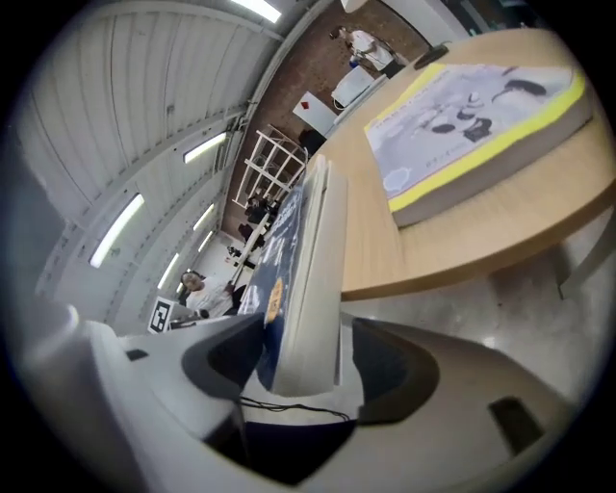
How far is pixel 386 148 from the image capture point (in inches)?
4.78

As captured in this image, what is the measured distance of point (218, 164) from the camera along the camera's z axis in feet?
11.434

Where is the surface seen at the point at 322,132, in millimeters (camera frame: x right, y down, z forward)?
(341, -2398, 2604)

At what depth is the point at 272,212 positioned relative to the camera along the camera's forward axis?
3.557 m

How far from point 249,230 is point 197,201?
2.155 m

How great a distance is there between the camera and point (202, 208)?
4.860 meters

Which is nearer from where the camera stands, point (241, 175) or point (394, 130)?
point (394, 130)

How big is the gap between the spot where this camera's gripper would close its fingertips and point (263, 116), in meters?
4.622

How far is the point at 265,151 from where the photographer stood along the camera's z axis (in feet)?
12.562

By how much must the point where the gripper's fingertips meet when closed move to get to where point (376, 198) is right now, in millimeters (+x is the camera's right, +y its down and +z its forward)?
(78, -100, 29)

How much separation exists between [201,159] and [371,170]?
4395 mm

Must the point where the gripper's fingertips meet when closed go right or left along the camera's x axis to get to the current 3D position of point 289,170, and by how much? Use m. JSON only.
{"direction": "left", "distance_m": 0.544}

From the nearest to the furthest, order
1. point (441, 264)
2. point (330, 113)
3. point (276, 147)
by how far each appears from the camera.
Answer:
point (441, 264)
point (330, 113)
point (276, 147)

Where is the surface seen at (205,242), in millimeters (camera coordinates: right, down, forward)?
(-4445, -141, 5599)

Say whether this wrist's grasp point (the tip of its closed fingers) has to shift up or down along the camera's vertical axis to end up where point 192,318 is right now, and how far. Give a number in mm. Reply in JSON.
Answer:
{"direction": "down", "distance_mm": 68}

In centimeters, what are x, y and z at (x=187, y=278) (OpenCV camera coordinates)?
(-131.4, 36.7, 130.4)

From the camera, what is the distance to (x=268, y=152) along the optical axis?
12.634 ft

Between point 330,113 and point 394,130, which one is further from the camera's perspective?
point 330,113

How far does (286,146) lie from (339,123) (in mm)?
2779

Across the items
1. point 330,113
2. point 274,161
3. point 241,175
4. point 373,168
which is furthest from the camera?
point 241,175

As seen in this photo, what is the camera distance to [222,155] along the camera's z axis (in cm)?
338.0

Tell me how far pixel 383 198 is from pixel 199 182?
16.084 feet

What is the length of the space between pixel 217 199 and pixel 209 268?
9.622 ft

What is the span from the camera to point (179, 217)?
3410mm

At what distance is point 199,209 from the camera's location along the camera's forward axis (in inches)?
182.37

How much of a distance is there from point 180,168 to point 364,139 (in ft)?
12.473
